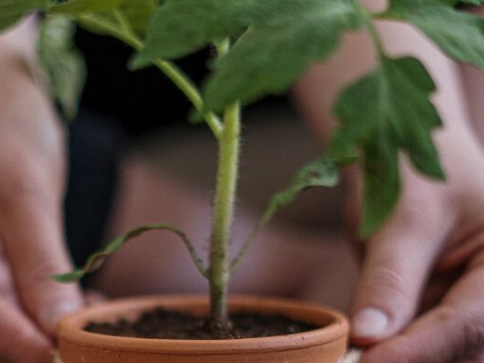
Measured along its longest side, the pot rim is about 10.0 cm.
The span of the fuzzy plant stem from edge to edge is 0.7 cm.
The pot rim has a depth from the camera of 39.1 cm.
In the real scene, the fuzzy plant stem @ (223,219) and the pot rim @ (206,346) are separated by 5.7 cm, point to point.
